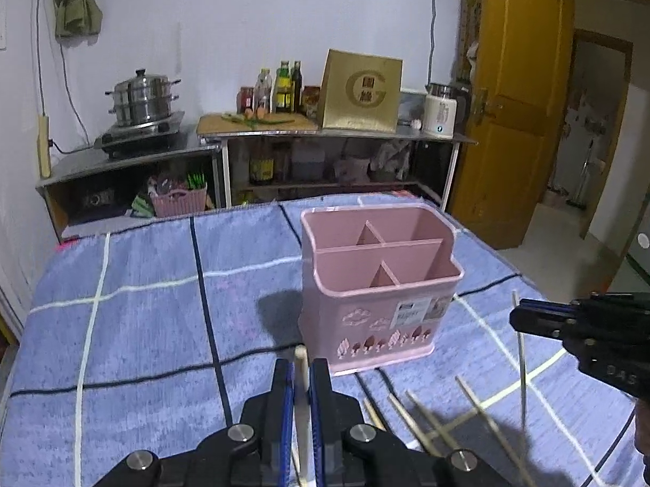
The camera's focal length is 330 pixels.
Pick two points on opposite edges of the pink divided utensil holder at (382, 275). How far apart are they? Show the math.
True size ≈ 17.0 cm
Edges: (377, 206), (384, 364)
Size in pixels = √((384 - 377)² + (364 - 206)²) = 158 px
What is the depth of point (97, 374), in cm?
30.2
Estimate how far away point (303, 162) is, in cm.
149.6
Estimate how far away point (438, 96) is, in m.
1.130
